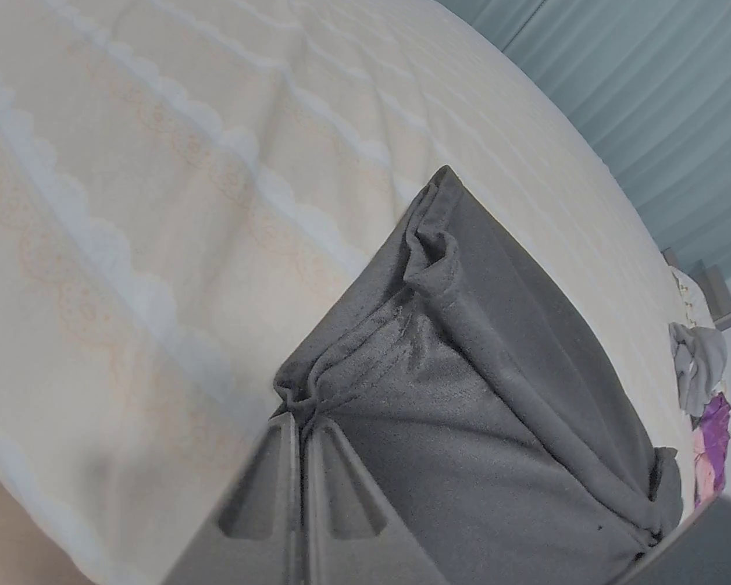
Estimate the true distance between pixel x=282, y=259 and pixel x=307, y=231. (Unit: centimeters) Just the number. 2.0
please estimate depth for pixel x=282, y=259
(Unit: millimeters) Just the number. 121
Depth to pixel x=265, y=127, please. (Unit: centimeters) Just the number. 14.2
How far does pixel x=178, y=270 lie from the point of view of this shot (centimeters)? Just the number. 9.5
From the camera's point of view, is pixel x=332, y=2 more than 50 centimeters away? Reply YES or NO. NO
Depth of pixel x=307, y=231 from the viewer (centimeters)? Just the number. 13.3
